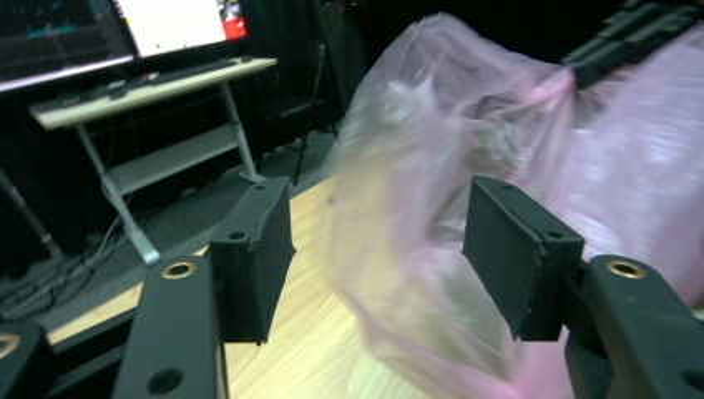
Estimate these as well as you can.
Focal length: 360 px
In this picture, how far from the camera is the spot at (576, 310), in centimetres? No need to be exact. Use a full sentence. The spot at (576, 310) lies at roughly 7 centimetres from the camera.
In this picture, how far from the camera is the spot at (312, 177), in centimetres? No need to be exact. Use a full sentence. The spot at (312, 177) lies at roughly 219 centimetres from the camera.
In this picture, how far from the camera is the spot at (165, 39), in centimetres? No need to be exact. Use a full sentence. The spot at (165, 39) lies at roughly 181 centimetres from the camera.
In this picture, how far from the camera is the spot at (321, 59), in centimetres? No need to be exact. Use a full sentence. The spot at (321, 59) lies at roughly 210 centimetres from the camera.
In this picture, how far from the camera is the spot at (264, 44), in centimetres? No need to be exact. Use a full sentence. The spot at (264, 44) lies at roughly 231 centimetres from the camera.
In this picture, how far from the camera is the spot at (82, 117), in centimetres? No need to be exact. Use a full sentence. The spot at (82, 117) lies at roughly 131 centimetres from the camera.
